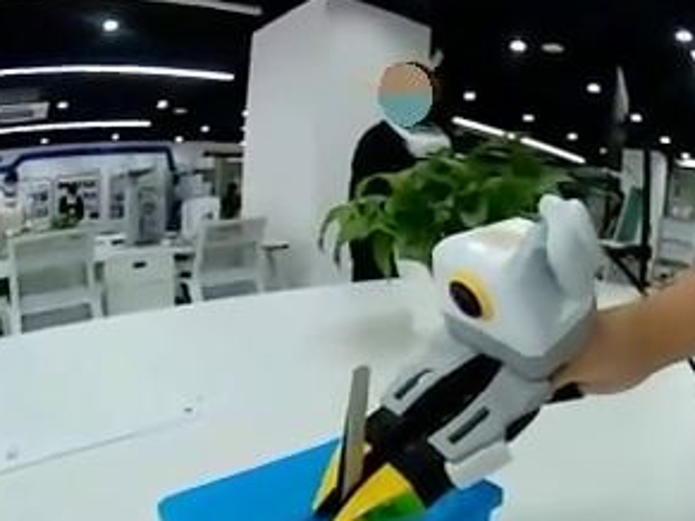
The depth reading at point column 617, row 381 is 256 millimetres.
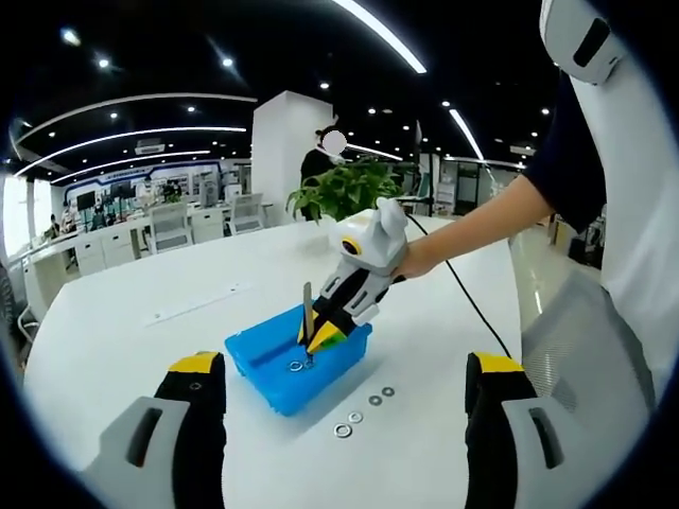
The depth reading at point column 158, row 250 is 1730 millimetres.
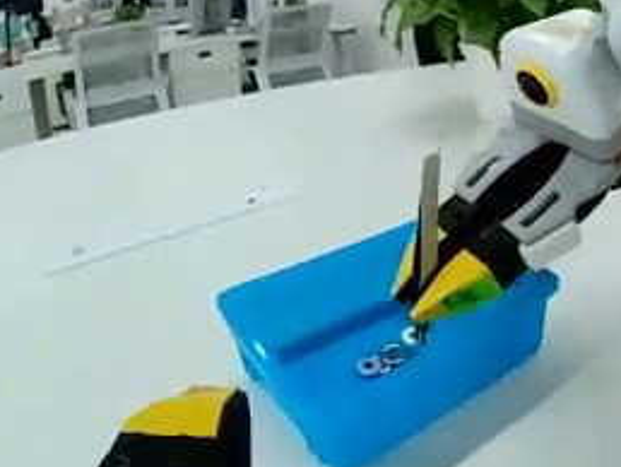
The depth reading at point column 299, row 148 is 722 millimetres.
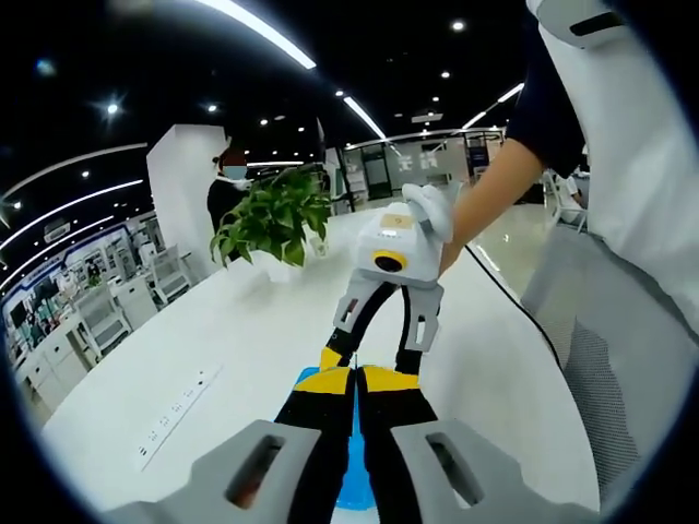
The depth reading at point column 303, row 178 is 679 millimetres.
